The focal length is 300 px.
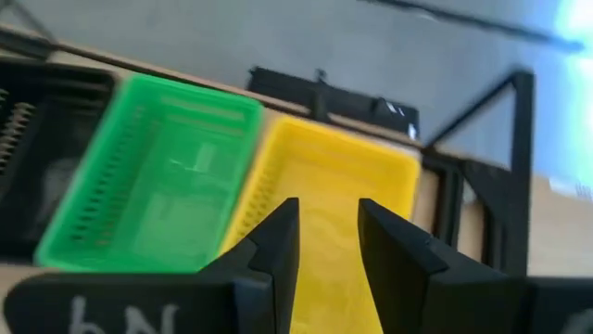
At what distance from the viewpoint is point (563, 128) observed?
1.299m

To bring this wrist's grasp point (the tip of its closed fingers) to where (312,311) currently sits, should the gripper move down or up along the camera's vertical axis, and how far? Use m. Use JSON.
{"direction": "down", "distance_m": 0.102}

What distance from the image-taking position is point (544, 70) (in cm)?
140.3

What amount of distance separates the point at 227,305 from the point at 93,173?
0.246 metres

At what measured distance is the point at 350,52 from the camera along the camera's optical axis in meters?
1.354

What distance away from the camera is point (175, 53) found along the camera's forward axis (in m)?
1.285

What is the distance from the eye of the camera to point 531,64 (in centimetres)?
140.8

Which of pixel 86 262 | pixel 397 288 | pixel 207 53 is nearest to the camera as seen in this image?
pixel 397 288

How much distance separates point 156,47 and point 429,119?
1.209 metres

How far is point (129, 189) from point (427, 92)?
1.316 m

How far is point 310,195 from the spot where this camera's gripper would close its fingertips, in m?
0.170

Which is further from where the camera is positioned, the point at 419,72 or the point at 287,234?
the point at 419,72

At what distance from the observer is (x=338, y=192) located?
281 mm

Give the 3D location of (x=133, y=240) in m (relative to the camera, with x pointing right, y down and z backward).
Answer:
(-0.140, 0.064, -0.257)

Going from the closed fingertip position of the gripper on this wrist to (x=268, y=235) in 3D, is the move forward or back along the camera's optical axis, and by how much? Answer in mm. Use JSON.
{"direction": "back", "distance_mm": 31}

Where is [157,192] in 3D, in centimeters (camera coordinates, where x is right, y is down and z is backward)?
(-12.7, 2.4, -27.2)

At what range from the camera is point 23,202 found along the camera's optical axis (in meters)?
0.265

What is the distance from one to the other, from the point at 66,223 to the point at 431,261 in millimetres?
245

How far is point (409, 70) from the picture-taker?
1346mm

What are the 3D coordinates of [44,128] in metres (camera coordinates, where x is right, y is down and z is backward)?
(-0.246, -0.037, -0.289)

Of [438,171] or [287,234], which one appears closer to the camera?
[287,234]

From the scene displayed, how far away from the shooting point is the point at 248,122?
26.8 cm

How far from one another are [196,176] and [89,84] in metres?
0.130

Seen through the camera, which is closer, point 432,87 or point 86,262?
point 86,262

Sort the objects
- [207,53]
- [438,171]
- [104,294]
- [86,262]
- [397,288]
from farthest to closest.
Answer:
[207,53] → [438,171] → [86,262] → [397,288] → [104,294]

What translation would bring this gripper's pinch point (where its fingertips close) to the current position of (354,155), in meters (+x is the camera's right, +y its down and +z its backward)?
(0.039, -0.028, -0.150)
